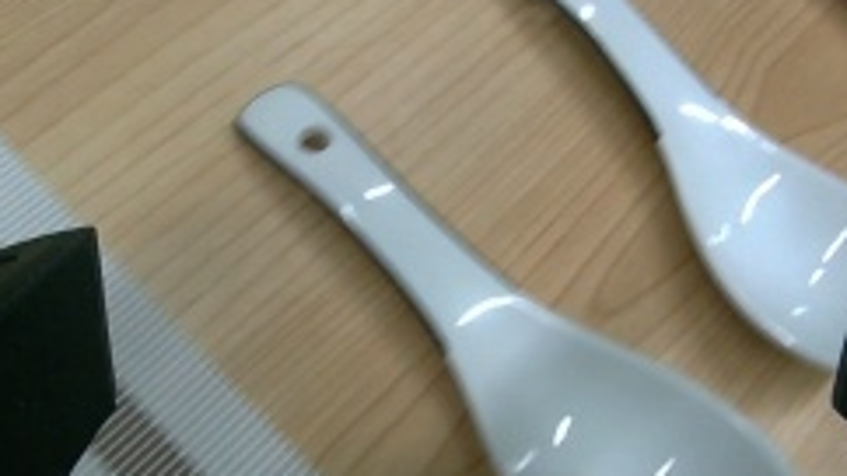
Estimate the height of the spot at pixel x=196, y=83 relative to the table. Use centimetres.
0.0 centimeters

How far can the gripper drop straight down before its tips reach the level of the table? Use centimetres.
4.1 centimeters

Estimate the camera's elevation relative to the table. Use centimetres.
14.6 centimeters

